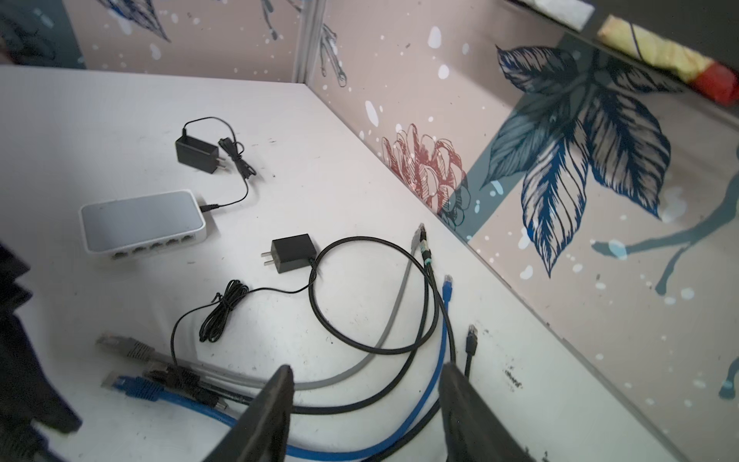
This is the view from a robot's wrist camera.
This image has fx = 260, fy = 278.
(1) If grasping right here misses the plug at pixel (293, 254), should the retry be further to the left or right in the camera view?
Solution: left
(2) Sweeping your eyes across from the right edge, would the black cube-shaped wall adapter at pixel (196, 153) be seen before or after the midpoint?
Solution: after
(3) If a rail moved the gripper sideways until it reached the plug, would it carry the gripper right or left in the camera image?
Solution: left
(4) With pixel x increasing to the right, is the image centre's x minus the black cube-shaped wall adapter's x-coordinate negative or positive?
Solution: positive
